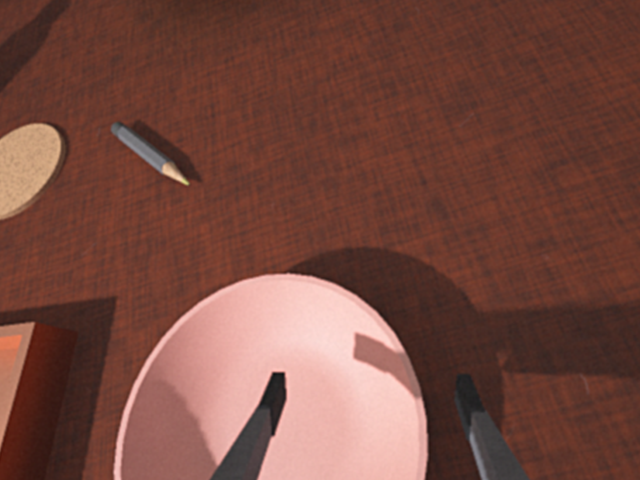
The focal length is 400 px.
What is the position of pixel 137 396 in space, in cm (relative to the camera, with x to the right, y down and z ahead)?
(-8.3, 7.2, 19.1)

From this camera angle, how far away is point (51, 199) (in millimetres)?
316

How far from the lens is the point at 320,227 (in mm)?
230

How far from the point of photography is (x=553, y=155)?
20.1cm

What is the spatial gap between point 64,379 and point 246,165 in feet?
0.539

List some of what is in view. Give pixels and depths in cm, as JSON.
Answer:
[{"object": "bowl", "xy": [318, 455], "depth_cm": 17.6}, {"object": "coaster", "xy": [16, 172], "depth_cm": 33.5}, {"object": "pencil", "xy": [148, 151], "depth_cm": 28.8}]

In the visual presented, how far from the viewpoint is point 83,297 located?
266 mm

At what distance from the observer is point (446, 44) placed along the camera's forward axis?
0.256 m

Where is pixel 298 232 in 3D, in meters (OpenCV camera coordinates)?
(-0.011, -0.004, 0.233)

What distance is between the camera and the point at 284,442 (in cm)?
18.3

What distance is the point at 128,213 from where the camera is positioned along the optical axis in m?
0.284

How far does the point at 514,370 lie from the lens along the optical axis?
6.54 inches

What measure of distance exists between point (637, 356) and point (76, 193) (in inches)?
14.00

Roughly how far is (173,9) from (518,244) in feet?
1.162
